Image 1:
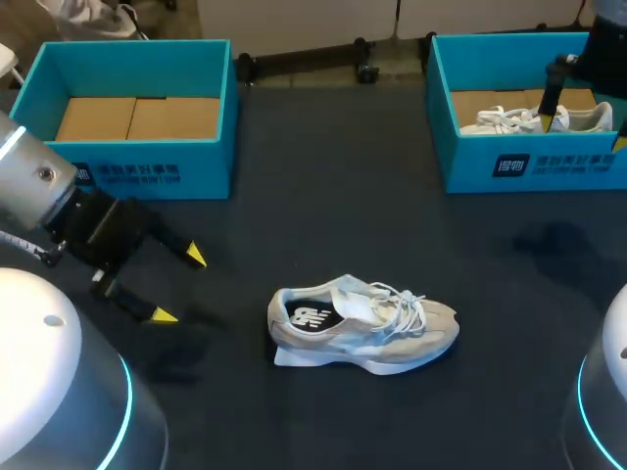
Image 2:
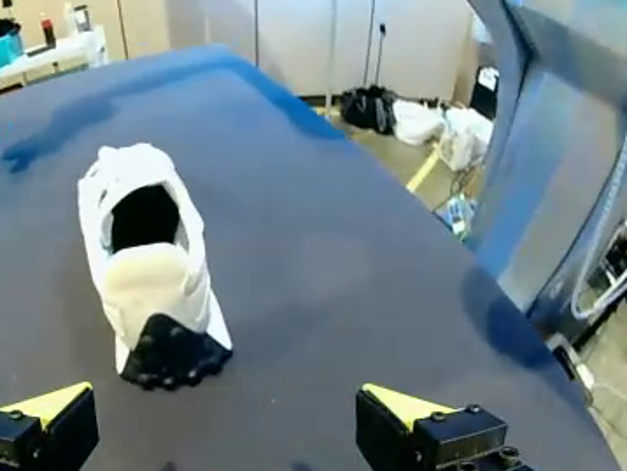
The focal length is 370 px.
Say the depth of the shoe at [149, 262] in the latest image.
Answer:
0.19 m.
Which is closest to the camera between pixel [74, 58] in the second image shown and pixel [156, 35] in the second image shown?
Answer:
Pixel [74, 58] in the second image shown.
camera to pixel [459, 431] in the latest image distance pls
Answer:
0.07 m.
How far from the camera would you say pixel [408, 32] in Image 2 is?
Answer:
2.33 m.
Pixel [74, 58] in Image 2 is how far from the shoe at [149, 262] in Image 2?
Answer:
2.06 m.
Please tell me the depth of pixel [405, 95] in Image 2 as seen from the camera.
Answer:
2.67 m.
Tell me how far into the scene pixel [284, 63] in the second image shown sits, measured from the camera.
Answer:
2.23 m.
